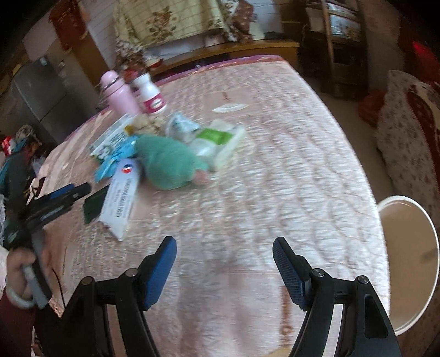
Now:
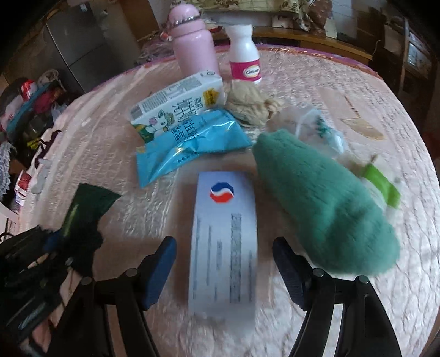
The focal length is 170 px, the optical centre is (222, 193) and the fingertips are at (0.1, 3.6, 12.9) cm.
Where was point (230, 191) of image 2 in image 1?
[131, 168]
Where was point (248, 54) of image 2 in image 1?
[150, 93]
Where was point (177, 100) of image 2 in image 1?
[111, 136]
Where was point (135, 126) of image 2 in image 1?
[92, 156]
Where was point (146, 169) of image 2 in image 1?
[98, 176]
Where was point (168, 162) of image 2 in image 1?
[107, 169]
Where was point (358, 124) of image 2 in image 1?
[225, 107]
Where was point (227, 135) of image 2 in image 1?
[133, 147]
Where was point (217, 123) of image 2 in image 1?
[128, 143]
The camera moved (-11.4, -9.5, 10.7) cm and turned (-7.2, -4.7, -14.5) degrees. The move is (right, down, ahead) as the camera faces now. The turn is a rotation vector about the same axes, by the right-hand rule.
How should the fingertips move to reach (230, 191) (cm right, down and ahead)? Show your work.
Match in image 1: (131, 168)
Lens distortion: too large to triangulate
Estimated depth: about 12.5 cm
Right of the camera = (x - centre x) * depth / focal length = (230 - 222) * 12.5 / 170 = 0.6 cm
Down from the camera = (y - centre y) * depth / focal length = (191 - 193) * 12.5 / 170 = -0.1 cm
From the fingertips = (right, down, depth) - fingertips = (0.6, -0.1, 12.5) - (0.1, 3.6, 12.9) = (0.5, -3.7, -0.4) cm
Between the fingers? no
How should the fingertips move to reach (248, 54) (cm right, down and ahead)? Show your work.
Match in image 1: (150, 93)
Lens distortion: too large to triangulate
Estimated depth: about 18.7 cm
Right of the camera: about 3.8 cm
Down from the camera: about -20.8 cm
From the fingertips = (right, down, depth) - fingertips = (3.8, -20.8, 18.7) - (0.1, 3.6, 12.9) = (3.7, -24.4, 5.8) cm
Between the fingers? no
